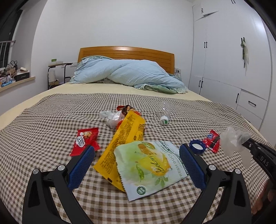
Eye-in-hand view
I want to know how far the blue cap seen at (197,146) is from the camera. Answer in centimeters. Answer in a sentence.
The estimated depth of the blue cap seen at (197,146) from the camera is 25.6 centimeters.
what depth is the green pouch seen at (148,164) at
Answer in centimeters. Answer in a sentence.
In this image, the depth of the green pouch seen at (148,164) is roughly 17.3 centimeters.
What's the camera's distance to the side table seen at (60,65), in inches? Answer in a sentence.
Measured from the camera, the side table seen at (60,65) is 50.4 inches away.
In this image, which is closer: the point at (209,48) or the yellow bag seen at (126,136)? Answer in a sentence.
Measured from the camera, the closer of the point at (209,48) and the yellow bag seen at (126,136) is the yellow bag seen at (126,136).
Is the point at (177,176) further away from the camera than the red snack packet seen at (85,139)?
No.
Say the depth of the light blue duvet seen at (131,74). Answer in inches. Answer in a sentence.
In this image, the depth of the light blue duvet seen at (131,74) is roughly 39.7 inches.
